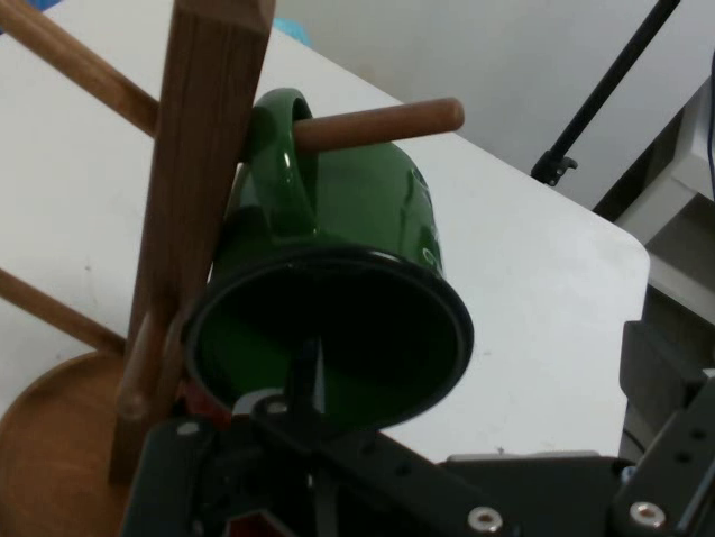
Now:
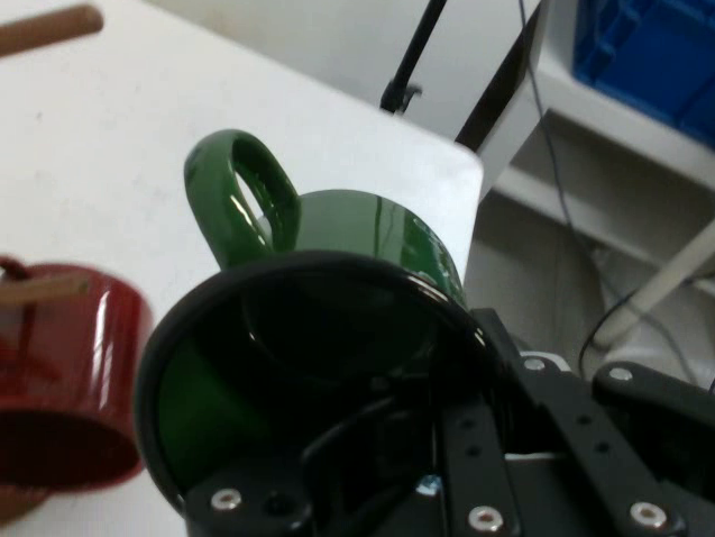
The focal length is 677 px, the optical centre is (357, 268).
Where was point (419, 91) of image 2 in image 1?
[573, 166]
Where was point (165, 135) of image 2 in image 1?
hidden
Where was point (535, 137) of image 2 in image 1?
[671, 222]
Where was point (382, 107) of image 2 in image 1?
[533, 176]
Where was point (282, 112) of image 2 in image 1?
[448, 178]
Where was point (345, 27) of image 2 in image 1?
[492, 92]
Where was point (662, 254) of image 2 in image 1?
out of view
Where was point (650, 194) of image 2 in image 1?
out of view
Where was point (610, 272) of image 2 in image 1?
out of view
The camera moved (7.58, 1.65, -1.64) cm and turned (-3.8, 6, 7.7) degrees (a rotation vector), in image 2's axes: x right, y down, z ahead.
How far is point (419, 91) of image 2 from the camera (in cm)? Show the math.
In image 1: (573, 166)
Lens distortion: small
Without the rotation = (573, 166) rotated by (3.8, -6, -7.7) degrees = (481, 100)
Shift in x = 481 − 419 = 62 px
Pixels from centre = 481 − 357 = 124 px
Depth = (focal length × move right − pixels from centre × move ahead) / shift = (677 × 7.58 − 124 × (-1.64)) / 62 = (5131.66 − (-203.36)) / 62 = 5335.02 / 62 = 86.0 cm
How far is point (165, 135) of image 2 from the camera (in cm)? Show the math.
In image 1: hidden, so can't triangulate
Depth ≈ 58.2 cm
